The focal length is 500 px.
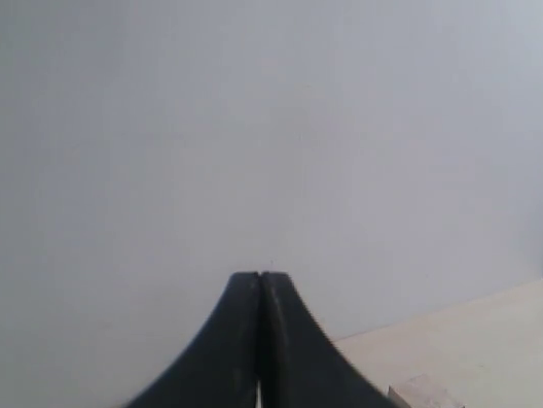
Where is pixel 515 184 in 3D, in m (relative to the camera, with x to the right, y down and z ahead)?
(0.439, -0.035, 0.928)

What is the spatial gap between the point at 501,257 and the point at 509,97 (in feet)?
1.013

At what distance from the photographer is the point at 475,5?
2.453 ft

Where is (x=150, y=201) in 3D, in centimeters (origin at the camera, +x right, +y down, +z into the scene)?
(-14.8, -0.3, 61.5)

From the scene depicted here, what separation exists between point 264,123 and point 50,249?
29.8 cm

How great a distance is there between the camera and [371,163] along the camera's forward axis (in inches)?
29.89

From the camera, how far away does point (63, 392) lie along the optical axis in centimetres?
64.2

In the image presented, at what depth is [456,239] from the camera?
0.904 m

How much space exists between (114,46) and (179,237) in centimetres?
24.6

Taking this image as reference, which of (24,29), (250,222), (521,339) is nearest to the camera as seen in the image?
(24,29)

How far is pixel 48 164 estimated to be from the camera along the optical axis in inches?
21.43

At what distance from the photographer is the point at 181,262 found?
2.174 feet

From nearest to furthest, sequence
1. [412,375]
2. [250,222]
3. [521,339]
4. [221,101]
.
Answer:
[221,101] < [250,222] < [412,375] < [521,339]

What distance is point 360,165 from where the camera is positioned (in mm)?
750

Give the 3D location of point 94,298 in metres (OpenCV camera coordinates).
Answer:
(-0.216, 0.114, 0.621)

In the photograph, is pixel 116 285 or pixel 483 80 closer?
pixel 116 285

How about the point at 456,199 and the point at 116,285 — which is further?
the point at 456,199

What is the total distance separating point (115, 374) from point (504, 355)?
23.03 inches

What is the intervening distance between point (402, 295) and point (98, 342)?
0.506 m

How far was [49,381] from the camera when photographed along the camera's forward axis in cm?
62.9

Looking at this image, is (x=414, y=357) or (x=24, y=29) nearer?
(x=24, y=29)

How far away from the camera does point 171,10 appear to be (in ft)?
1.801

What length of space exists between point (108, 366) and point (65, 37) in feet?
1.332
